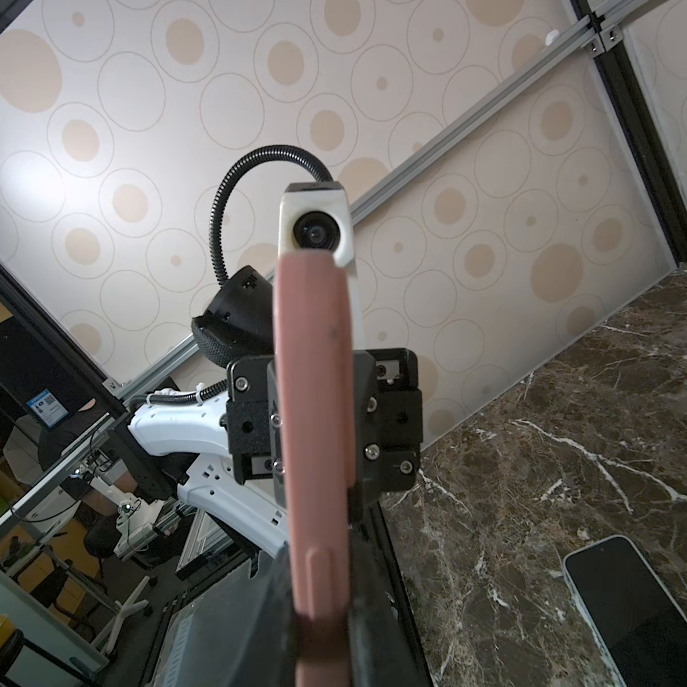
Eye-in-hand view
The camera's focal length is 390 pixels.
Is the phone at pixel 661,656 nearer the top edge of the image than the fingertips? no
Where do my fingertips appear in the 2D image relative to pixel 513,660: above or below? above
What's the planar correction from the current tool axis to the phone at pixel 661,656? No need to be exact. 30 cm to the right and 29 cm down
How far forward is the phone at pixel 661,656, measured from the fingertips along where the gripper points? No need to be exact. around 12 cm
